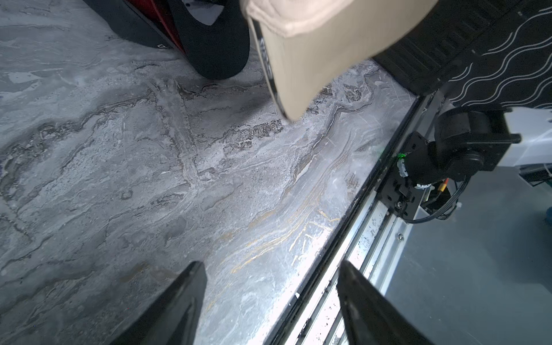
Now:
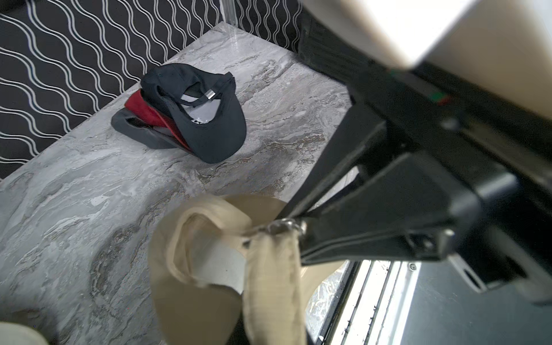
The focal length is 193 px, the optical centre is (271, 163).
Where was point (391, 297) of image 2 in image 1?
[376, 263]
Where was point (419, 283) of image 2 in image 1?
[405, 253]
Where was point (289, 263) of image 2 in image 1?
moved
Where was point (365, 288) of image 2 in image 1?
[352, 251]
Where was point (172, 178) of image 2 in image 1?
[143, 81]
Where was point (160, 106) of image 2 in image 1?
out of view
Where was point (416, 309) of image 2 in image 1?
[398, 278]
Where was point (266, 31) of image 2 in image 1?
out of view
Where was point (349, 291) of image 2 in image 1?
[336, 251]
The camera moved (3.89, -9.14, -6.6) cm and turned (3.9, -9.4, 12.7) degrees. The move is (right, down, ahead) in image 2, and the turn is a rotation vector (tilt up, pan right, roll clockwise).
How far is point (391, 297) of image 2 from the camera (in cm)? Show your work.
Same point in image 1: (376, 263)
Lens distortion: small, but non-square pixels can throw off triangulation
Estimated depth: about 32.6 cm
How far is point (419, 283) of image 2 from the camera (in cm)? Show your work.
Same point in image 1: (405, 253)
Lens distortion: small, but non-square pixels can throw off triangulation
Estimated depth: about 33.5 cm
